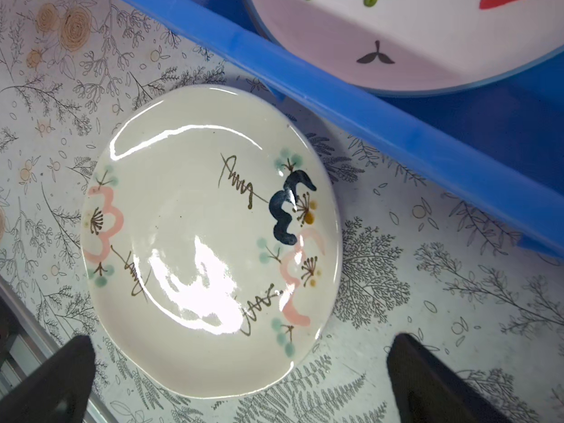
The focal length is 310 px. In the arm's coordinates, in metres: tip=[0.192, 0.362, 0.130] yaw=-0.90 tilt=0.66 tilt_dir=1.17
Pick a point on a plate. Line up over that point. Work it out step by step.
Plate: at (212, 229)
Spot straight below the gripper: (297, 279)
Error right in the picture ≈ -0.063 m
Error up in the picture ≈ 0.030 m
Picture right, in the arm's axes = (cos(yaw), sin(yaw)) = (cos(-0.90), sin(-0.90)) = (0.622, -0.783)
Picture up, in the arm's axes = (-sin(yaw), cos(yaw)) = (0.783, 0.622)
Move = error right × picture right + error up × picture up = -0.063 × (0.622, -0.783) + 0.030 × (0.783, 0.622) = (-0.016, 0.068) m
Target = tip + move = (0.192, 0.362) + (-0.016, 0.068) = (0.176, 0.430) m
Length of the move = √((-0.016)² + 0.068²) = 0.070 m
Already lined up (within 0.02 m)? 0.070 ≥ 0.02, so no
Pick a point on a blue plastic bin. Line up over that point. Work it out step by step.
Blue plastic bin: at (557, 145)
Spot straight below the gripper: (297, 279)
Error right in the picture ≈ 0.136 m
Error up in the picture ≈ 0.072 m
Picture right, in the arm's axes = (cos(yaw), sin(yaw)) = (cos(-0.90), sin(-0.90)) = (0.622, -0.783)
Picture up, in the arm's axes = (-sin(yaw), cos(yaw)) = (0.783, 0.622)
Move = error right × picture right + error up × picture up = 0.136 × (0.622, -0.783) + 0.072 × (0.783, 0.622) = (0.141, -0.062) m
Target = tip + move = (0.192, 0.362) + (0.141, -0.062) = (0.333, 0.300) m
Length of the move = √(0.141² + (-0.062)²) = 0.154 m
Already lined up (within 0.02 m)? 0.154 ≥ 0.02, so no
